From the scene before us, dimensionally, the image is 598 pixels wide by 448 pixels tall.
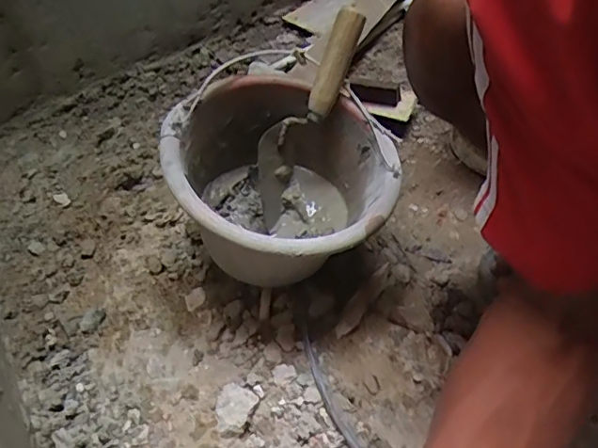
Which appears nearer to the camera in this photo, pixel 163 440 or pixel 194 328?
pixel 163 440

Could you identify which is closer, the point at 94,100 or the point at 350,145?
the point at 350,145

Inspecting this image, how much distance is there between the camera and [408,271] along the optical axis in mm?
660

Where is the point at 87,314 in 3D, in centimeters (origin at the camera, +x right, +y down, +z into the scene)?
(-24.9, 10.7, 64.5)

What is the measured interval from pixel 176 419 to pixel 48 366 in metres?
0.169

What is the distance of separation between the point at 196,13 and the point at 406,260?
2.267 ft

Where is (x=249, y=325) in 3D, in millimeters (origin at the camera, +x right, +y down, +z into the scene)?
(-55, 113, 610)

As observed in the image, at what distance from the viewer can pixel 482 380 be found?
1.224 feet

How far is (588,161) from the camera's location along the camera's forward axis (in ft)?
0.985

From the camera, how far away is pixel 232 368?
0.584 metres

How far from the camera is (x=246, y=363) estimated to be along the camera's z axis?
58.4cm

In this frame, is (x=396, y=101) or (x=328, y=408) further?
(x=396, y=101)

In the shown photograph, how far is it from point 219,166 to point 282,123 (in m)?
0.090

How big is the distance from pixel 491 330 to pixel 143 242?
0.466 m

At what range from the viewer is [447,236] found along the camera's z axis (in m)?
0.685

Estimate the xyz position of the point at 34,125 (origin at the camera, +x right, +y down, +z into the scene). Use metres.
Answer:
(-0.419, -0.156, 0.865)

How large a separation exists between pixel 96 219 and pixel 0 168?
207 mm

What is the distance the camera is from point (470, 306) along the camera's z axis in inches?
24.31

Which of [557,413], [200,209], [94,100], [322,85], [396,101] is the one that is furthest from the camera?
[94,100]

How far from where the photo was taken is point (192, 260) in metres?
0.679

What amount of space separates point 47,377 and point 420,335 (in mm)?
414

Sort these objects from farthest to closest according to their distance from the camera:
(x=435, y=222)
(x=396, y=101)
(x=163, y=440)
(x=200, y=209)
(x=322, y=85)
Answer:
(x=396, y=101)
(x=435, y=222)
(x=322, y=85)
(x=163, y=440)
(x=200, y=209)

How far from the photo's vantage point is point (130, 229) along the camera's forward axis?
0.717m
